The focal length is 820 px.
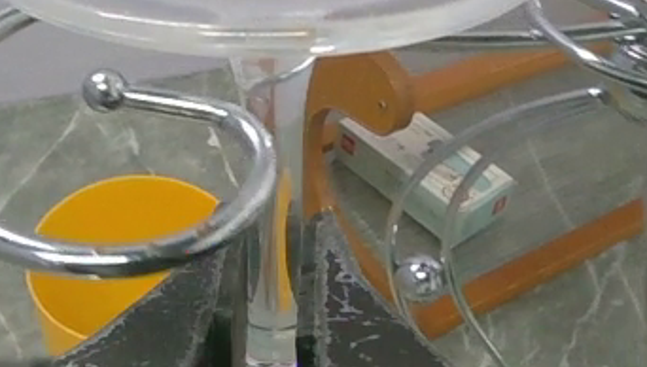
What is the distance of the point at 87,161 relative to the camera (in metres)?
0.586

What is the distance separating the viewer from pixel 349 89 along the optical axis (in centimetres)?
42.6

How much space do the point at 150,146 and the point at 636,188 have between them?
36.0 cm

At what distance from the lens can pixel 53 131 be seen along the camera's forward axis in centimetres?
60.8

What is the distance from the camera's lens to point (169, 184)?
1.105 ft

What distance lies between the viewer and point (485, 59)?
42.6 cm

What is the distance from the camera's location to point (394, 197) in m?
0.537

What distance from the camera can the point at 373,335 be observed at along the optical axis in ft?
0.298

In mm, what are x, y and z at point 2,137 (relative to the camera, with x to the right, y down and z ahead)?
(-236, -35, 599)

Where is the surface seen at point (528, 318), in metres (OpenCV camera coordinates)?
(0.126, 0.082, 0.507)

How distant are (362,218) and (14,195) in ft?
0.778

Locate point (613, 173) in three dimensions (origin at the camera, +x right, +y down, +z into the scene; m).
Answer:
(0.218, -0.008, 0.613)

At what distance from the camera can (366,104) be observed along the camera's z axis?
1.362ft

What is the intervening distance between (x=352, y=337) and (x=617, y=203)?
1.779ft

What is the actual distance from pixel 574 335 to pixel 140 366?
458 mm

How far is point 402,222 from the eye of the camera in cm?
54.1
